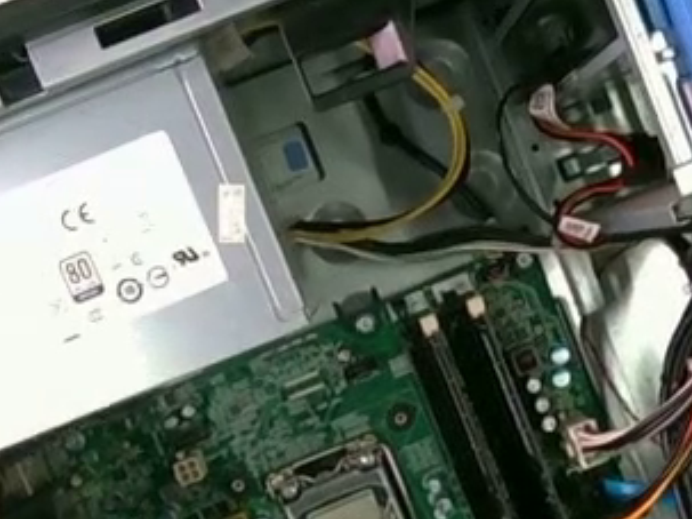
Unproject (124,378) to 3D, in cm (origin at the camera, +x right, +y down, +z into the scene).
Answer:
(-5.9, 3.2, 24.4)

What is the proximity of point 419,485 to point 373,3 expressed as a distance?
0.218 meters

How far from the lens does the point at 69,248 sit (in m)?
0.243

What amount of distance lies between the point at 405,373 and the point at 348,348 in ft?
0.088

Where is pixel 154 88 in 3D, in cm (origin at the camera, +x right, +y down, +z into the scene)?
(-5.0, -4.4, 24.4)

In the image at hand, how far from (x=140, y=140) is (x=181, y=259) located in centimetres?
3.3

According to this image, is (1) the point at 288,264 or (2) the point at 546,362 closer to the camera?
(1) the point at 288,264

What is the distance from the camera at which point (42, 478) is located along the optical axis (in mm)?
373

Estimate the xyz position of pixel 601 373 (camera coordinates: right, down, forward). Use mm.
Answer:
(115, 51, 398)

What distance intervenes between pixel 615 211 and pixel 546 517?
0.469ft

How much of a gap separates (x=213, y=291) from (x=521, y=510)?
201 mm

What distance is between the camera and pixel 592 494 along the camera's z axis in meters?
0.373

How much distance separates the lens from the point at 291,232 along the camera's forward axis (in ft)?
1.227

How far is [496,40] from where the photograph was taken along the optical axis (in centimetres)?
39.1

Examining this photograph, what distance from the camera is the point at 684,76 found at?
0.241 meters

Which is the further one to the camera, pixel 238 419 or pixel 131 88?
pixel 238 419

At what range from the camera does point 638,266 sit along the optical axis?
40.4 cm

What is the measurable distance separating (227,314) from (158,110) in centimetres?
5.6

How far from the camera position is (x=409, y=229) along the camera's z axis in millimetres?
395

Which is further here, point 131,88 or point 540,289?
point 540,289

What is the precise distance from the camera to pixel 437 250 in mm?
385
